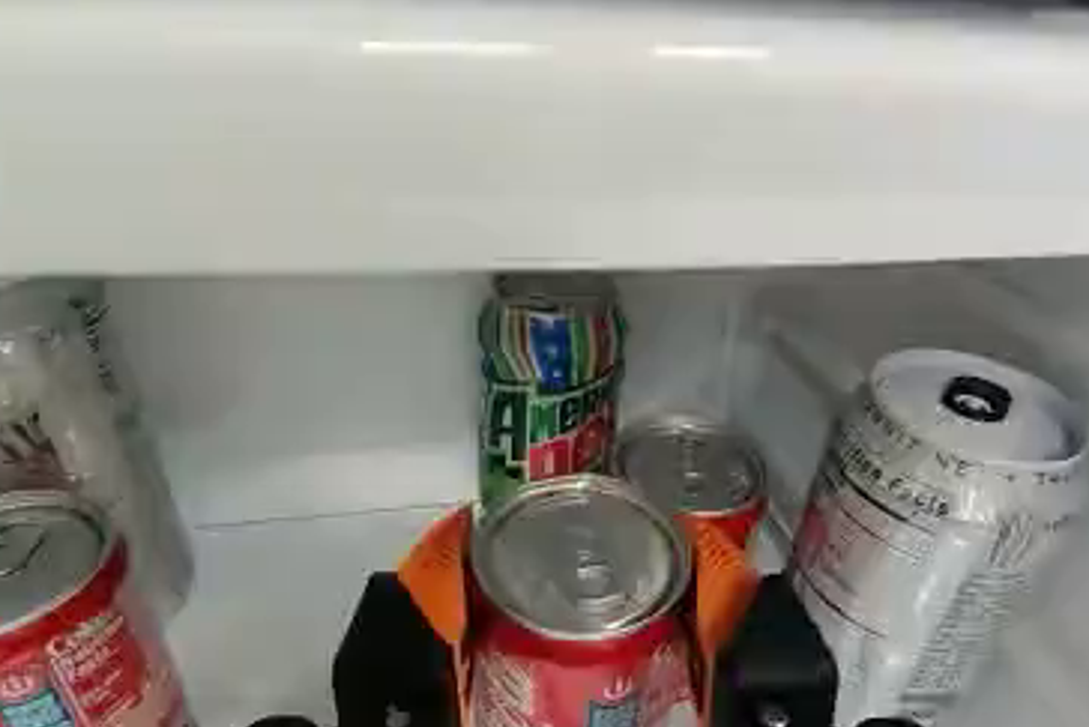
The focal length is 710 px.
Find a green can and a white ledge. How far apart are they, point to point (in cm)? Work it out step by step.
Green can: at (545, 402), depth: about 30.4 cm
White ledge: at (554, 136), depth: about 4.5 cm
Difference in the image plane: about 1.5 cm
Depth difference = 30.4 - 4.5 = 25.9 cm
Total distance = sqrt(difference in the image plane^2 + depth difference^2) = sqrt(1.5^2 + 25.9^2) = 25.9 cm
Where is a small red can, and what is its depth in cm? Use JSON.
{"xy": [695, 468], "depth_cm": 24.4}
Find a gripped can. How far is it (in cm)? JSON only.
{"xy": [578, 716], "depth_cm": 14.1}
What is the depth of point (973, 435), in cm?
17.9
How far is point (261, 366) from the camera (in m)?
0.328
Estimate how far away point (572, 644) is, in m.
0.131
